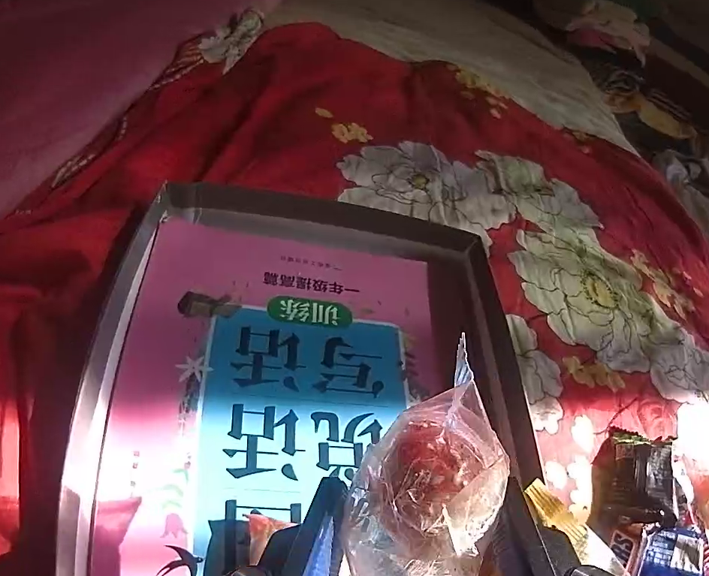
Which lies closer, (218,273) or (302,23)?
(218,273)

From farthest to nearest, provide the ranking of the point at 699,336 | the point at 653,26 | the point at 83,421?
the point at 653,26 > the point at 699,336 > the point at 83,421

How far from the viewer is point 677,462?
0.252 m

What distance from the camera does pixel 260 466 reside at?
0.681ft

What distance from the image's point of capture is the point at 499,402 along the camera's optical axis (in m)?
0.257

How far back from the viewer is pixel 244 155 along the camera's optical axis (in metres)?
0.360

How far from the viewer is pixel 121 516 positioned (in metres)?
0.174

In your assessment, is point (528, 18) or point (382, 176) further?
point (528, 18)

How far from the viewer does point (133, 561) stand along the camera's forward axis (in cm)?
16.2

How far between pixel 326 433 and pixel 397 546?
0.135 meters

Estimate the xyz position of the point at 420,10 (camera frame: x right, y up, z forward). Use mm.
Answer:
(138, 726, 1038)

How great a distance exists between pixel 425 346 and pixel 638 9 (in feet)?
5.809

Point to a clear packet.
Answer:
(426, 503)

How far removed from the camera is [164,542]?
0.172 meters

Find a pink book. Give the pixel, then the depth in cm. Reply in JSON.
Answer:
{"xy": [283, 338], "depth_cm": 26.1}

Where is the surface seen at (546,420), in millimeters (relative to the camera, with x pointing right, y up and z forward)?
(119, -81, 263)

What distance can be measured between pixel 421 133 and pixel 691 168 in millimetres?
1397

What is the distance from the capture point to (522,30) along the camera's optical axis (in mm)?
1293

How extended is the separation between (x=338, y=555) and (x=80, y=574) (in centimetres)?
13.8
